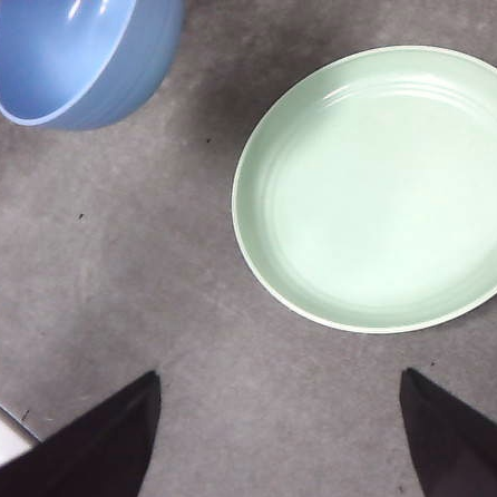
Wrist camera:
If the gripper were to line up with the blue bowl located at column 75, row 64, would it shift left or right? left
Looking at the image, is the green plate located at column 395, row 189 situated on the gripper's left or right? right
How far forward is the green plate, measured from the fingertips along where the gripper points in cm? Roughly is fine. 23 centimetres
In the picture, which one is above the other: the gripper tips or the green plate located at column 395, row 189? the green plate located at column 395, row 189
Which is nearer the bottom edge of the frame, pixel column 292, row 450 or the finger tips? pixel column 292, row 450
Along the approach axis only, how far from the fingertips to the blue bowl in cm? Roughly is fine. 26 centimetres
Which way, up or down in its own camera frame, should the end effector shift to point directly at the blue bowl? up
